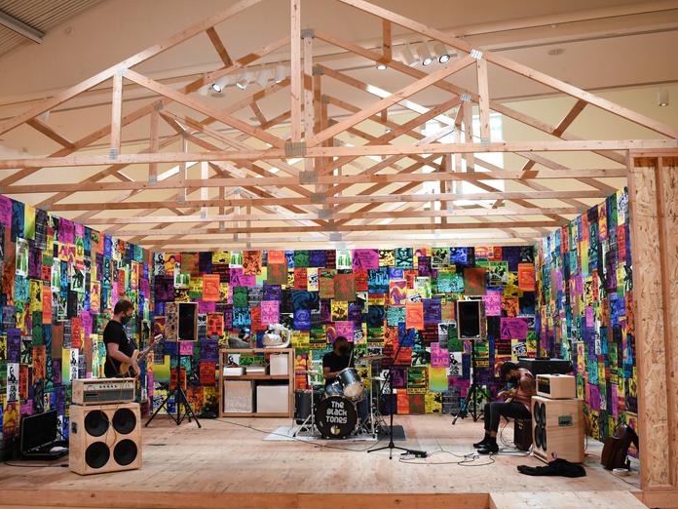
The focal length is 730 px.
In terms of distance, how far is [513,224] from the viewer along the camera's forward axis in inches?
370

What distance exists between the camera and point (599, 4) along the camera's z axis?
847 centimetres

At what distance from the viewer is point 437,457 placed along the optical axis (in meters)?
7.62

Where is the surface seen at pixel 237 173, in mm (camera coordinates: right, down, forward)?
(-1292, -1032, 9248)

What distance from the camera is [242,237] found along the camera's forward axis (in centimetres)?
1159

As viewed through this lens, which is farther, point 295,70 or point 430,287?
point 430,287

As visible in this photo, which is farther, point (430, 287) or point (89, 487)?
point (430, 287)

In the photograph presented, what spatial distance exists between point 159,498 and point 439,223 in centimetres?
580

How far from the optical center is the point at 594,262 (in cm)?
844

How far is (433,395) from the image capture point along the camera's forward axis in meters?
11.5

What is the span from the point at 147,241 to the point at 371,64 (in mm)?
4516

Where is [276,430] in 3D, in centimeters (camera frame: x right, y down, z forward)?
(-85, 238, 985)

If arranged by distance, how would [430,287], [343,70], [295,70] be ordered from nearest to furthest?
[295,70]
[343,70]
[430,287]

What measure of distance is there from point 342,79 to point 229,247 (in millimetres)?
4607

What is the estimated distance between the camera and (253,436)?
9.35m

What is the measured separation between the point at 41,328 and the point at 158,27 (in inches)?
169

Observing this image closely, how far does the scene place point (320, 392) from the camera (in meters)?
9.31

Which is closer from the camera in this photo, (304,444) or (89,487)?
(89,487)

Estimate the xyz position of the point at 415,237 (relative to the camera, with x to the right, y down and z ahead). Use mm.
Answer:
(1192, -266, 11434)

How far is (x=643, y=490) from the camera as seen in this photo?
5.92 metres

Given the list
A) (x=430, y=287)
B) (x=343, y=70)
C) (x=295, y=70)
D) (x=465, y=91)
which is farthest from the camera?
(x=430, y=287)

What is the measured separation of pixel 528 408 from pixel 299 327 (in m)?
4.53

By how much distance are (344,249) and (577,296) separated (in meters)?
3.97
